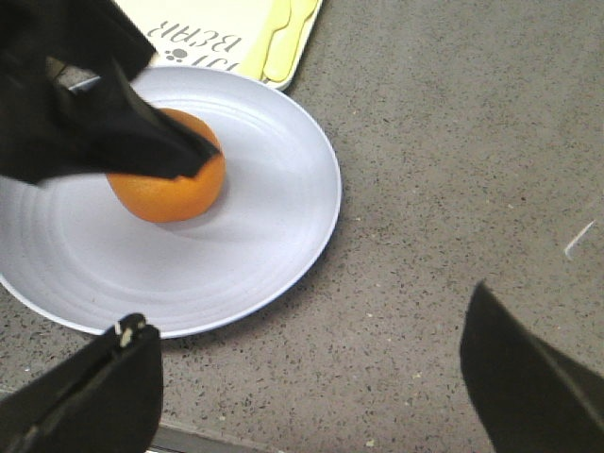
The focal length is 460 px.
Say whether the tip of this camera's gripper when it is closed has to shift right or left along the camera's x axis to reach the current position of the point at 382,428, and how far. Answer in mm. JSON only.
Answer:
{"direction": "right", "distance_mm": 42}

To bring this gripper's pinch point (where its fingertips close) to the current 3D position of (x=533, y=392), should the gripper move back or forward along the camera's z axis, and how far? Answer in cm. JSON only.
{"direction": "back", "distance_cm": 3.3}

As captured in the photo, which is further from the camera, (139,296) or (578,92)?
(578,92)

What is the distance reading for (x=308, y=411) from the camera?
25.5 centimetres

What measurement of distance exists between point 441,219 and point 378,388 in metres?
0.136

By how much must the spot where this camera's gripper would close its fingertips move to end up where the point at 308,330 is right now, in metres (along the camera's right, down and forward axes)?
(0.003, 0.038, 0.166)

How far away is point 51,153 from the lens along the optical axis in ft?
0.554

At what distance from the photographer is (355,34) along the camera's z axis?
0.474 metres

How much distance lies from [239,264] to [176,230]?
2.04 inches

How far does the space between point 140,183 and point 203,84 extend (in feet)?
0.434

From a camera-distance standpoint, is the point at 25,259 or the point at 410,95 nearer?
the point at 25,259

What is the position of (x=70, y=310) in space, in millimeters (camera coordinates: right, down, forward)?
(-127, 53, 261)

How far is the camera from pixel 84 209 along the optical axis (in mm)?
319

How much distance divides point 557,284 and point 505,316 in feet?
0.833

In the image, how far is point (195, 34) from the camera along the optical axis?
442 millimetres

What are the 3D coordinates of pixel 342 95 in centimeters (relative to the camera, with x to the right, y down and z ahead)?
(3.8, -10.7, 41.6)

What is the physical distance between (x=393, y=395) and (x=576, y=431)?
20.5cm

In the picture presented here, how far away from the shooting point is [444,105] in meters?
0.421

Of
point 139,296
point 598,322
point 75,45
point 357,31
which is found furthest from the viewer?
point 357,31

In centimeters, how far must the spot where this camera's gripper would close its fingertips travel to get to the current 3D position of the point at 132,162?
12.0

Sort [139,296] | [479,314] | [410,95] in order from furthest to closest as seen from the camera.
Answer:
[410,95]
[139,296]
[479,314]

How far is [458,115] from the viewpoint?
414mm

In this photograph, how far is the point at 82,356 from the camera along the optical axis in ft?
0.298

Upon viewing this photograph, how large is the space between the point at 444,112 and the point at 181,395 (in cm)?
31.4

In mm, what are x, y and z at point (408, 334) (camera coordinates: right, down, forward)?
(67, 73, 287)

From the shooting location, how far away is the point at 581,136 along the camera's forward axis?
0.413 metres

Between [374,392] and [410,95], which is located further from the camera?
[410,95]
